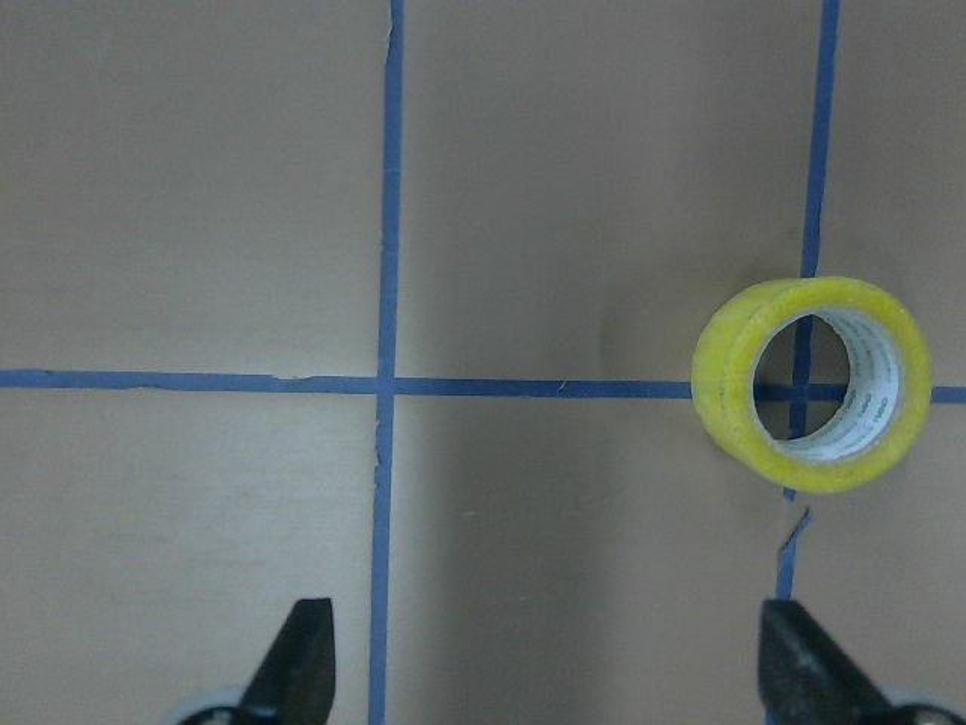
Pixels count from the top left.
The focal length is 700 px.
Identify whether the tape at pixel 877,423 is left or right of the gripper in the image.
Right, judging by the image.
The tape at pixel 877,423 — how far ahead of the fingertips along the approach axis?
18.4 cm along the approach axis.
